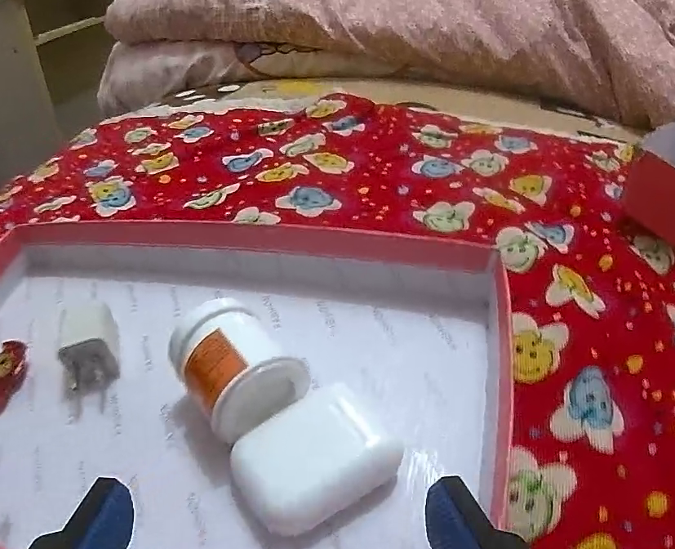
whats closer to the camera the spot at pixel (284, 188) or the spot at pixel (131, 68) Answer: The spot at pixel (284, 188).
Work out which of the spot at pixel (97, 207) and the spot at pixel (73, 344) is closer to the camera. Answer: The spot at pixel (73, 344).
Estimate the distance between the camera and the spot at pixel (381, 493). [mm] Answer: 168mm.
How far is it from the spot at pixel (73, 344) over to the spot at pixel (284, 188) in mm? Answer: 183mm.
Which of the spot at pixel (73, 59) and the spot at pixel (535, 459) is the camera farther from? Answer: The spot at pixel (73, 59).
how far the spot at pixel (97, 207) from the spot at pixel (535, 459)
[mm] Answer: 334mm.
